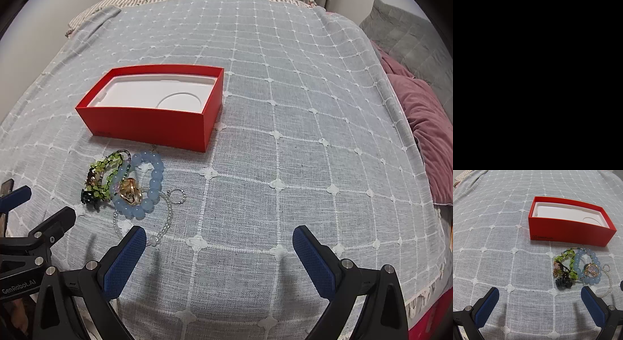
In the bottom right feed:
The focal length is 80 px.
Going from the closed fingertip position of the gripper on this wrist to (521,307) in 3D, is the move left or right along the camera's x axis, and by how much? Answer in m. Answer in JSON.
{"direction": "left", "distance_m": 0.029}

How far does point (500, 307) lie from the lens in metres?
0.13

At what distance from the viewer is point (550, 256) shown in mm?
183

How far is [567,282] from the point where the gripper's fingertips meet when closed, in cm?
4.6

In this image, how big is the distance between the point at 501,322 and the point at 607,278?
0.704ft

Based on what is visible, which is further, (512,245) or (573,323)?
(512,245)

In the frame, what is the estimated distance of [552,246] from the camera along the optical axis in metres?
0.20

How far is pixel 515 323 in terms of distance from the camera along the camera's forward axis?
0.12m

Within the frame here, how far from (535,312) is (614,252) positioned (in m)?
0.23

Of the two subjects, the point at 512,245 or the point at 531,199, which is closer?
the point at 512,245

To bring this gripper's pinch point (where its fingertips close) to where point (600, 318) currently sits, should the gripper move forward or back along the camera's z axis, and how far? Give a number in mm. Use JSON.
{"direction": "back", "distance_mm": 75}

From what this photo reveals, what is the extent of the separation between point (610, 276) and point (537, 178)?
69.5cm

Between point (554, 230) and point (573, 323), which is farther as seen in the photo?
point (554, 230)

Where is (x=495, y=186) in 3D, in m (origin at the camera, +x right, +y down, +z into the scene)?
(-0.287, -0.462, 0.467)

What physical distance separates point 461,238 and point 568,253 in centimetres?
29.7

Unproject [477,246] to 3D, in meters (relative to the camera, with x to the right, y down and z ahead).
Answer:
(-0.149, -0.022, 0.197)

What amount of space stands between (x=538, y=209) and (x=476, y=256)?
18.2cm

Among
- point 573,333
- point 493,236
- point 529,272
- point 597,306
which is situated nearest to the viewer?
point 597,306

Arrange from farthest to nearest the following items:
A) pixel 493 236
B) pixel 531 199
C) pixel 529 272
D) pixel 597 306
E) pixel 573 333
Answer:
1. pixel 531 199
2. pixel 493 236
3. pixel 529 272
4. pixel 573 333
5. pixel 597 306

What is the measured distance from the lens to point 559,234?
0.19 m

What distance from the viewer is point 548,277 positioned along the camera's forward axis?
161 millimetres

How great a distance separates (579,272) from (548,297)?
0.07 meters

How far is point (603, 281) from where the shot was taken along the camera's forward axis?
14.9 centimetres

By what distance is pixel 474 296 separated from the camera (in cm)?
13.7

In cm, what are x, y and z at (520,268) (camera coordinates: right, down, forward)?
(-3.1, 2.5, 16.9)

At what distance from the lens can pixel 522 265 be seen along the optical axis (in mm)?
173

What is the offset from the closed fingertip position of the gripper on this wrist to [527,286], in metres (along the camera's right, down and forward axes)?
(-0.020, 0.014, 0.022)
